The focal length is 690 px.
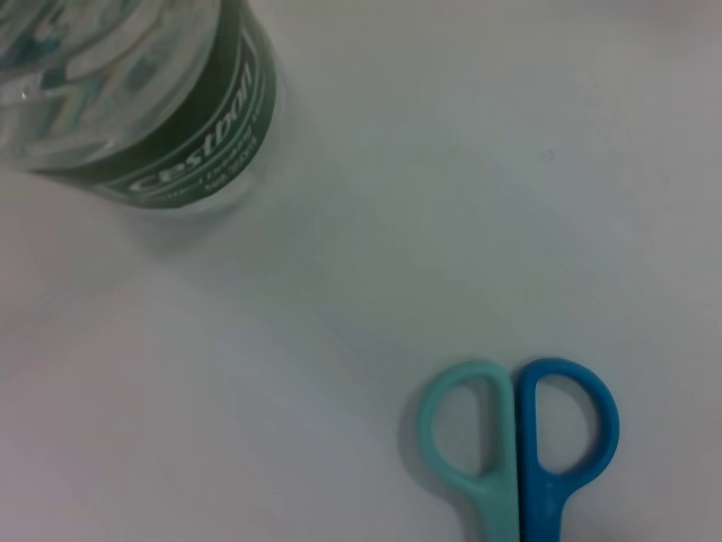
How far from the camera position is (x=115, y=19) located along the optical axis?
0.090 metres

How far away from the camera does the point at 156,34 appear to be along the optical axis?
0.098m

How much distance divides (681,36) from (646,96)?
18 mm

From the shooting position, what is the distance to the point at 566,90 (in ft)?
0.613

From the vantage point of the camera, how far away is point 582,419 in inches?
7.28

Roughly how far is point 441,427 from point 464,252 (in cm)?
4.8

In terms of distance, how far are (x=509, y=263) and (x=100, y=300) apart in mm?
114

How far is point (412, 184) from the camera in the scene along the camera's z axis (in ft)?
0.621

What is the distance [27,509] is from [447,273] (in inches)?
5.29

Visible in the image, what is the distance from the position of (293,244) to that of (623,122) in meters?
0.095

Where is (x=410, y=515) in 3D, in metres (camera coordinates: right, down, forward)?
(0.015, 0.065, 0.187)

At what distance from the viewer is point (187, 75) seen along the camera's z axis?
0.359 feet

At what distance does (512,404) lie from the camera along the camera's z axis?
0.184 m

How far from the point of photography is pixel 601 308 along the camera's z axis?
0.185 metres

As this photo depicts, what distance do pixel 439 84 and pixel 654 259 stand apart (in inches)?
2.93

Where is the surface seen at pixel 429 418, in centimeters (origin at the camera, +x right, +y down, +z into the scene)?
(2.0, 3.9, 18.5)

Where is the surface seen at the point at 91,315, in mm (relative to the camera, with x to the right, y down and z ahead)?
(-73, 12, 194)

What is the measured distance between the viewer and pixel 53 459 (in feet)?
0.637
